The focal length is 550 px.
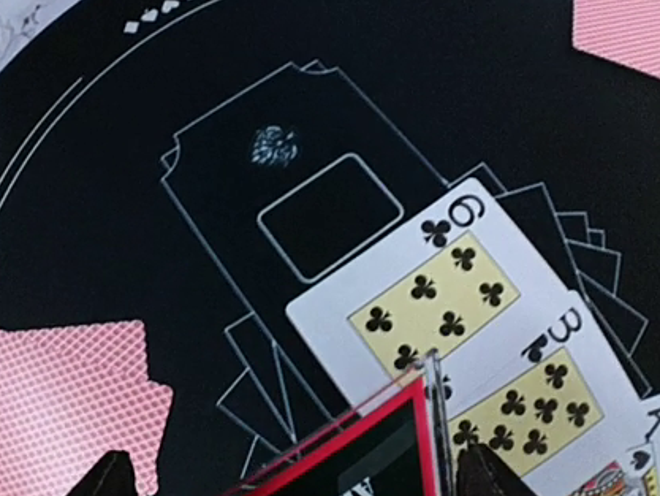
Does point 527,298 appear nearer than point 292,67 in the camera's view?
Yes

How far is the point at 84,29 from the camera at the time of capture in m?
0.233

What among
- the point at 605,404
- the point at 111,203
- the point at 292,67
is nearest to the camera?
the point at 605,404

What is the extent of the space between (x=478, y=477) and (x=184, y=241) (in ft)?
0.468

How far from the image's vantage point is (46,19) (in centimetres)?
24.0

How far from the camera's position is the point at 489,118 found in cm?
21.5

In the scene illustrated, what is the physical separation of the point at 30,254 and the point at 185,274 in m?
0.067

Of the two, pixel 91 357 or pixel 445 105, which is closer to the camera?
pixel 91 357

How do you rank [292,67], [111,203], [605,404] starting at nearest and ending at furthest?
1. [605,404]
2. [111,203]
3. [292,67]

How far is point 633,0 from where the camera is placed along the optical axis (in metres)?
0.238

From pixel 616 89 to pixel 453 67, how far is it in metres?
0.079

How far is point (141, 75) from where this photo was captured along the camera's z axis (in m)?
0.223

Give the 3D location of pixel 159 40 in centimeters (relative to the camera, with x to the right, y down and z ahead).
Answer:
(-7.8, -9.5, 22.9)

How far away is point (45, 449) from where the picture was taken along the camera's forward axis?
172 mm

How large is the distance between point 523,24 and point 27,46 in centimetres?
24.4

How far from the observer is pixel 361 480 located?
92mm

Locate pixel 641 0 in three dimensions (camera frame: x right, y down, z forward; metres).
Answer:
(0.169, -0.127, 0.238)

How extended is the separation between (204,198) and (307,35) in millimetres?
88

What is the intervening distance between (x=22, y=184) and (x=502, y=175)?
0.199 meters

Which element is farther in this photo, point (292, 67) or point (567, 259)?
point (292, 67)

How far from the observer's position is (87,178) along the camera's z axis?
20.7 centimetres

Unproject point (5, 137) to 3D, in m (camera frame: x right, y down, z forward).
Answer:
(-0.147, -0.049, 0.214)

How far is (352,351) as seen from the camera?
0.185 m
